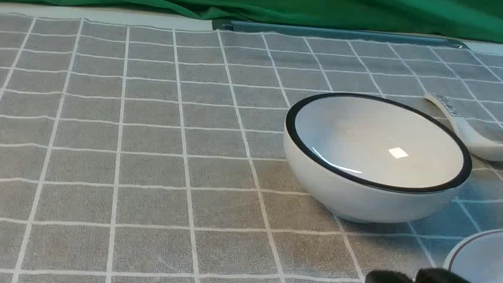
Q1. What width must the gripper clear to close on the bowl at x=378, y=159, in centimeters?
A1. 11.3 cm.

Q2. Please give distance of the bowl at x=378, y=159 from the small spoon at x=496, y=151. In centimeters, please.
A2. 12.3 cm.

